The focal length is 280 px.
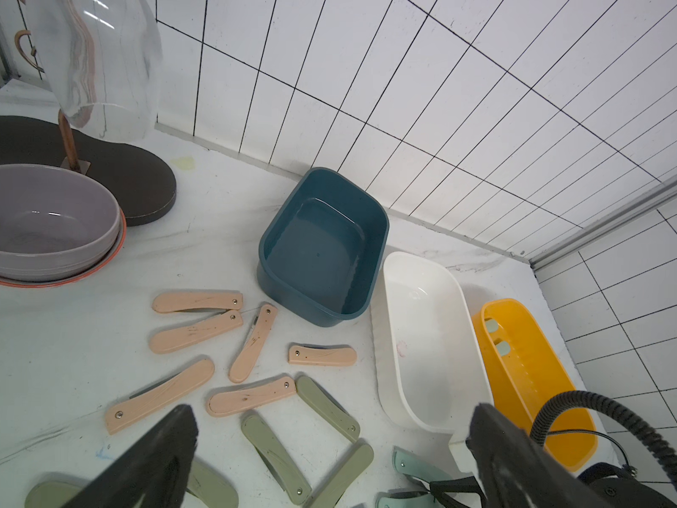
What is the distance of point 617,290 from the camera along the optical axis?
0.697 meters

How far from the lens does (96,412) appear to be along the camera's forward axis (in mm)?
251

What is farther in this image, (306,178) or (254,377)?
(306,178)

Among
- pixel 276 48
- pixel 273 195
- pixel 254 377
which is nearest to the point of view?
pixel 254 377

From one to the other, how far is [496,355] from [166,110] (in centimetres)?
64.9

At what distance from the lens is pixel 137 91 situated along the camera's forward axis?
0.660 ft

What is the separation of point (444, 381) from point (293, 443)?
26.6 centimetres

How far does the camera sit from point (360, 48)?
0.414 metres

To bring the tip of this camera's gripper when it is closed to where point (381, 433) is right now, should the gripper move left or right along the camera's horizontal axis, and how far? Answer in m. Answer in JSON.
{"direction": "right", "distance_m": 0.059}

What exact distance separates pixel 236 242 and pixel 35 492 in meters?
0.286

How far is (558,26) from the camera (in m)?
0.412

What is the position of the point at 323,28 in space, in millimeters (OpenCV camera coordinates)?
(-21, -290, 393)

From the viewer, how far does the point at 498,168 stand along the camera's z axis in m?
0.593

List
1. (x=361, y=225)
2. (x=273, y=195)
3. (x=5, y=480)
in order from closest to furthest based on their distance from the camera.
(x=5, y=480), (x=273, y=195), (x=361, y=225)

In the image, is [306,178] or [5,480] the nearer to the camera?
[5,480]

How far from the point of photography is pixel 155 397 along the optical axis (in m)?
0.271

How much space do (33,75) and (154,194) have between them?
0.259m

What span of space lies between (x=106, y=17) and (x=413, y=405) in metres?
0.488

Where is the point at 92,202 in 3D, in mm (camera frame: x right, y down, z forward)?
(-256, -50, 284)

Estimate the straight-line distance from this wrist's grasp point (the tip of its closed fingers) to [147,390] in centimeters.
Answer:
27.2

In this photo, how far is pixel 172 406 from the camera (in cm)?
27.9

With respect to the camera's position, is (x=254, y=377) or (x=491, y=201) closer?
(x=254, y=377)

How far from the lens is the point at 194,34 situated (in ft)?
1.260

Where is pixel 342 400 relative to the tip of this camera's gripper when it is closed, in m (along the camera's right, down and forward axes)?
(0.008, 0.127, 0.273)

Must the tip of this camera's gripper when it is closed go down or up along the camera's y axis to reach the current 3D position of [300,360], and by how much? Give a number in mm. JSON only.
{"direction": "down", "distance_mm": 76}

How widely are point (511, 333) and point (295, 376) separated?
1.519 feet

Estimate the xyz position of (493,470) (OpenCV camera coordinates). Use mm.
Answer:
(44, 58, 83)
